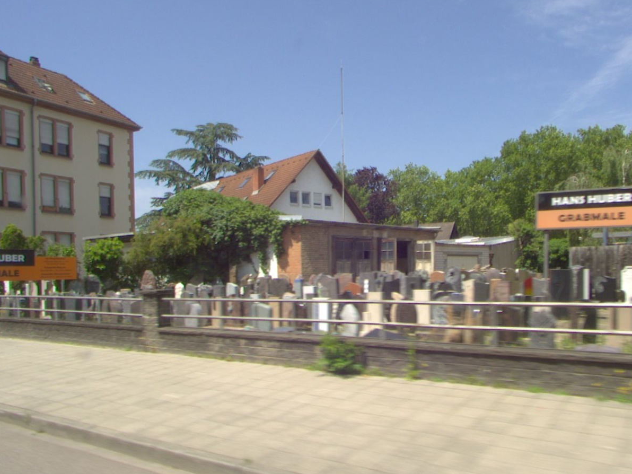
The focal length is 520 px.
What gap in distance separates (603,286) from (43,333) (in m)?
15.9

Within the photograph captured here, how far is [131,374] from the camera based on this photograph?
741 cm

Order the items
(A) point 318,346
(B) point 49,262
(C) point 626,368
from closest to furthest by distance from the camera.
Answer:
(C) point 626,368 → (A) point 318,346 → (B) point 49,262

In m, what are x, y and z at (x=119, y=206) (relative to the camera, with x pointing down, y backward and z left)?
(-1.93, -36.79, 13.43)

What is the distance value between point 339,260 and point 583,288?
11717 millimetres

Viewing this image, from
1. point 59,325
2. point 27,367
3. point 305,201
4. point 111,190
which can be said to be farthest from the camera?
point 305,201

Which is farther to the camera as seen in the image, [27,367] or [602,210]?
[602,210]

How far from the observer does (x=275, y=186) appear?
4605 centimetres

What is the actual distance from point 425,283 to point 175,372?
863 cm

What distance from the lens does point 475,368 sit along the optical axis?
19.2ft

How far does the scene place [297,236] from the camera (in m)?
22.4

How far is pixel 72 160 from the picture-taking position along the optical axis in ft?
112

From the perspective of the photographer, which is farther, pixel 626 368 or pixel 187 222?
pixel 187 222

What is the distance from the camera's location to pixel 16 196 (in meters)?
31.2

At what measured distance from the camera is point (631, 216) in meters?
11.6

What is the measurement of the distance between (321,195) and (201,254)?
2524 cm

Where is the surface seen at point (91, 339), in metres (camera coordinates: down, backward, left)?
(1.92, -10.26, 4.34)

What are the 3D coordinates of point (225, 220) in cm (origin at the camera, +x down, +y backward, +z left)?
(-66, -2305, 393)

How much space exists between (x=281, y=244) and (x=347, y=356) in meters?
15.8

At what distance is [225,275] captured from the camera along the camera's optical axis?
78.2 ft

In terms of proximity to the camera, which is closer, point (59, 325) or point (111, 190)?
point (59, 325)

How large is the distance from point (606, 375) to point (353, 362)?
3.02 meters

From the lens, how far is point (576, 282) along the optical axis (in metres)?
13.5
